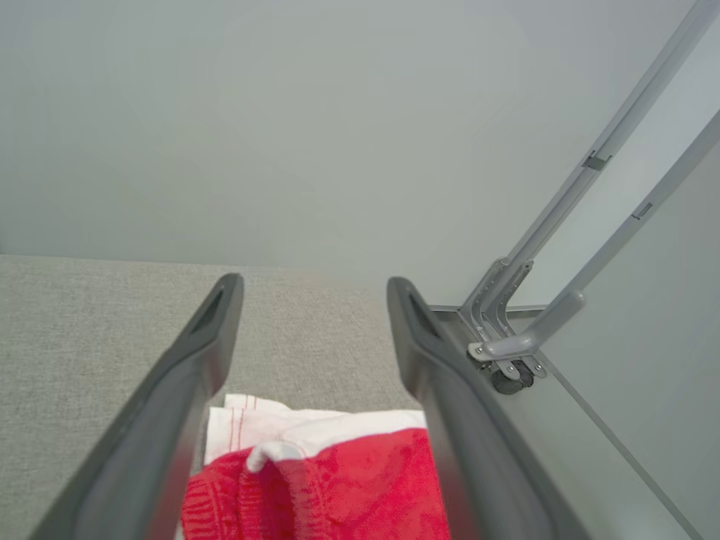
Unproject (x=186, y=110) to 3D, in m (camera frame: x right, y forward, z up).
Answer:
(-0.217, 0.434, 0.200)

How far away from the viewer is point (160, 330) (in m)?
0.224

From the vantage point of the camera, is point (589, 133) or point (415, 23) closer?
point (415, 23)

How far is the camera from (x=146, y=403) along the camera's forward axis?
0.062m

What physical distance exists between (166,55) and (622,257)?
78.6 cm

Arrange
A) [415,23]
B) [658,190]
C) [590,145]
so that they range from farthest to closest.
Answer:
[590,145]
[658,190]
[415,23]

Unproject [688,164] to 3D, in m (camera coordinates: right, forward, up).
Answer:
(0.520, 0.618, 0.168)

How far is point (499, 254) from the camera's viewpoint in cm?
82.5

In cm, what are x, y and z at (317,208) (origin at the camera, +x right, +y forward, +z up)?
(-7.0, 59.5, 10.1)

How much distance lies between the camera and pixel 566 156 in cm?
71.5

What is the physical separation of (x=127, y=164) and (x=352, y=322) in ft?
1.223

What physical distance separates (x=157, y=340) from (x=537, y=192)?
0.734 metres

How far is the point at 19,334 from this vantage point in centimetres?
18.5

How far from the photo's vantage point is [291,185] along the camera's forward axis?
0.552 metres

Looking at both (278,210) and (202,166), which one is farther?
(278,210)

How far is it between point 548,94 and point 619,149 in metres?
0.197

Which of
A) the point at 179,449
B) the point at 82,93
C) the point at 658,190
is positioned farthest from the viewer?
the point at 658,190

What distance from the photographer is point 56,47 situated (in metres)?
0.345

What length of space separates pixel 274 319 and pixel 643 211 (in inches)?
27.26

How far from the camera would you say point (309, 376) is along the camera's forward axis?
0.240 metres

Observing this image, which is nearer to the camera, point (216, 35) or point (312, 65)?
point (216, 35)

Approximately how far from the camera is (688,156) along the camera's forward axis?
2.028 feet

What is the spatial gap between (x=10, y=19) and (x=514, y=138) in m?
0.694
